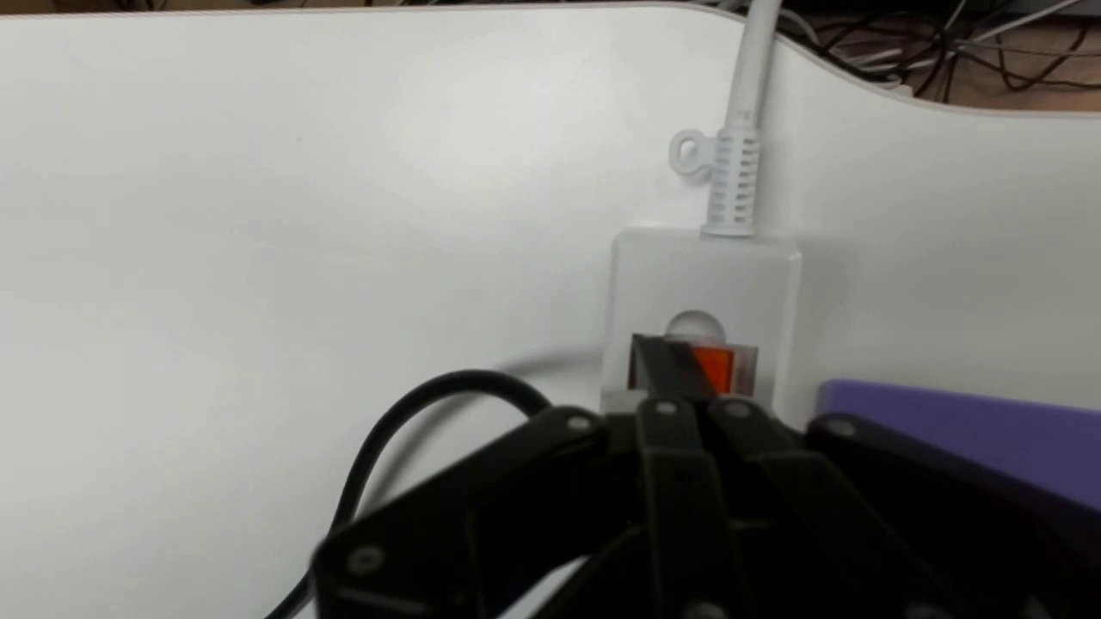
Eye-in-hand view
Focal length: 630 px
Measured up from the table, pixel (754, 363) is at 22 millimetres.
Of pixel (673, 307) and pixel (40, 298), pixel (673, 307) is higher.
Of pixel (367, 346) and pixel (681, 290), pixel (681, 290) is higher.
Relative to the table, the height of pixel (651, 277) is 25 millimetres.
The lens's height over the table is 207 millimetres.
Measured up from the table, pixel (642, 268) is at 25 millimetres.
